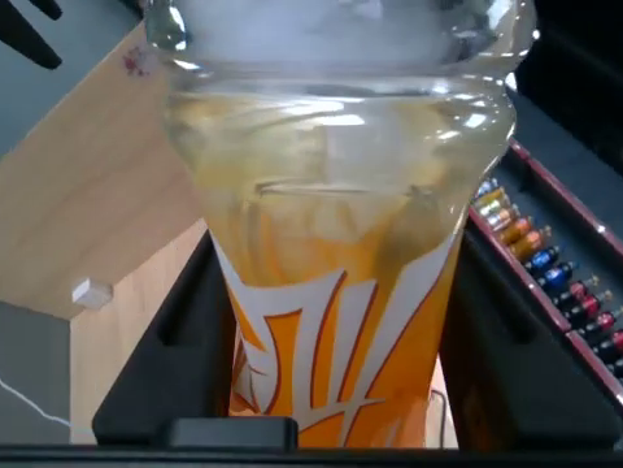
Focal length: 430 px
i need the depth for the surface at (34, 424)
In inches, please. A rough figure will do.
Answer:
43 inches.
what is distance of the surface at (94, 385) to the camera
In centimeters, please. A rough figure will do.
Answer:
125 centimeters.
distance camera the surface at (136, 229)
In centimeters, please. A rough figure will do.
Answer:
117 centimeters.
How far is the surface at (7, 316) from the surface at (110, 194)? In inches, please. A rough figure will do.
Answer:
21 inches.
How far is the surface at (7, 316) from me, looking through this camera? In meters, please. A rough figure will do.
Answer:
1.21 meters.
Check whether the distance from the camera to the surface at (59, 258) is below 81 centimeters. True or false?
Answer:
False.
